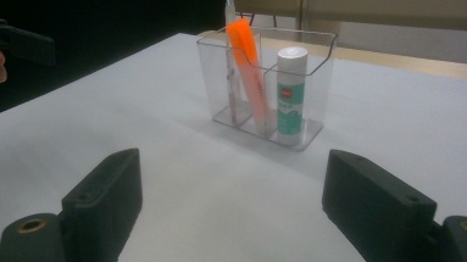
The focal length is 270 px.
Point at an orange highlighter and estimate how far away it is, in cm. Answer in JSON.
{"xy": [239, 33], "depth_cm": 25.2}
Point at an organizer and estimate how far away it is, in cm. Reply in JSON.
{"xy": [228, 100], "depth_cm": 30.2}
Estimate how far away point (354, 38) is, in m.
2.15
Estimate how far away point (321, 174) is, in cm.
24.9
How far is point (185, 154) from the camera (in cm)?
30.2
